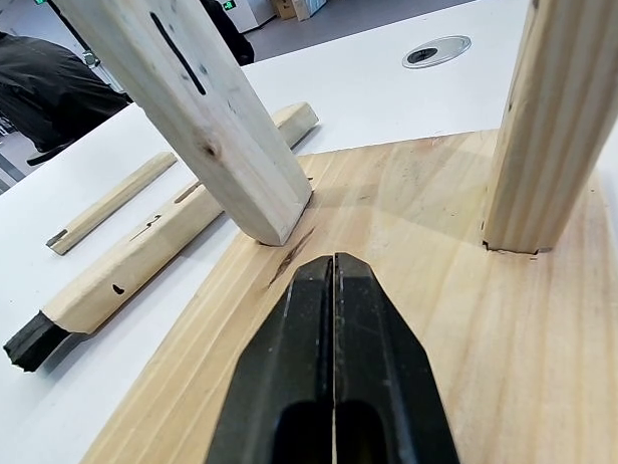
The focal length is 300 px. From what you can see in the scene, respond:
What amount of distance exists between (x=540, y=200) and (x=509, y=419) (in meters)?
0.068

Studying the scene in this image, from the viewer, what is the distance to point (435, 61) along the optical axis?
0.929ft

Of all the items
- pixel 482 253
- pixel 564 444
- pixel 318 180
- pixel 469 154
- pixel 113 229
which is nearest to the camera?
pixel 564 444

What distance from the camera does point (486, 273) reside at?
0.112 m

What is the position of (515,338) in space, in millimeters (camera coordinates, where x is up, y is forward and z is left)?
(-35, 94, -67)

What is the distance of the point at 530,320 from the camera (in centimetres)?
9.6

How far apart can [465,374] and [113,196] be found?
36.0 centimetres

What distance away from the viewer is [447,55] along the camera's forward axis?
28.2 centimetres

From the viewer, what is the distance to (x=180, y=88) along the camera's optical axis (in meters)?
0.133

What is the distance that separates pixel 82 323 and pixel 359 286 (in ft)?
0.644

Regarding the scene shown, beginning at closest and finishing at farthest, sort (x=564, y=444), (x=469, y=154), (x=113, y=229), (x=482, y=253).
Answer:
(x=564, y=444) → (x=482, y=253) → (x=469, y=154) → (x=113, y=229)

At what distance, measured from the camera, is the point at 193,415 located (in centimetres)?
12.2

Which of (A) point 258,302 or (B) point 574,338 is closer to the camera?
(B) point 574,338

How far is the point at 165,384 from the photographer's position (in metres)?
0.139

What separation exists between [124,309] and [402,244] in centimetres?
17.9

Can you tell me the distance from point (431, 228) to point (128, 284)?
0.615 feet

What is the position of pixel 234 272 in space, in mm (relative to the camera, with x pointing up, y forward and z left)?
(-23, 174, 42)

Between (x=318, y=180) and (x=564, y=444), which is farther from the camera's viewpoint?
(x=318, y=180)

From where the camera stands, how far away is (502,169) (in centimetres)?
9.7

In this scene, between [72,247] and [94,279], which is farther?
[72,247]

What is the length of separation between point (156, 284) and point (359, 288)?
17.9 centimetres

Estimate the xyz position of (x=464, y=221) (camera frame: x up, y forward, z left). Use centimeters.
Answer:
(0.5, 13.0, -6.8)

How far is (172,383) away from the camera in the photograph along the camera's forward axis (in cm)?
13.8
